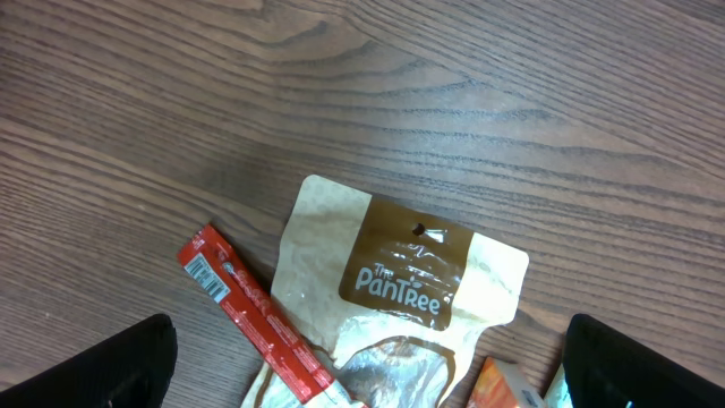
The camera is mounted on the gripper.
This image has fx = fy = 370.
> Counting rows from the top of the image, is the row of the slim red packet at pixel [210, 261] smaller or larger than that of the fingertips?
Smaller
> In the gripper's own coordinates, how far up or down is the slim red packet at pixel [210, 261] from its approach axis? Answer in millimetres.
down by 62
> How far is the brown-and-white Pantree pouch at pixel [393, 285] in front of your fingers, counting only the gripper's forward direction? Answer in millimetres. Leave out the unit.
106
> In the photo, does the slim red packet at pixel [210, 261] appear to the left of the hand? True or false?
True
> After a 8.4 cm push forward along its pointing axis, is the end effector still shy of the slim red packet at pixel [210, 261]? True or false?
True
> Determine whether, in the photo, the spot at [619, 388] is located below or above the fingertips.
Below
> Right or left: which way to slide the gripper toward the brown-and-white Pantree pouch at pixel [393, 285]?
right
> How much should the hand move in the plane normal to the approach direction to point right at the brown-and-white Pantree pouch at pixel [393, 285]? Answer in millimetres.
right by 19; down by 68
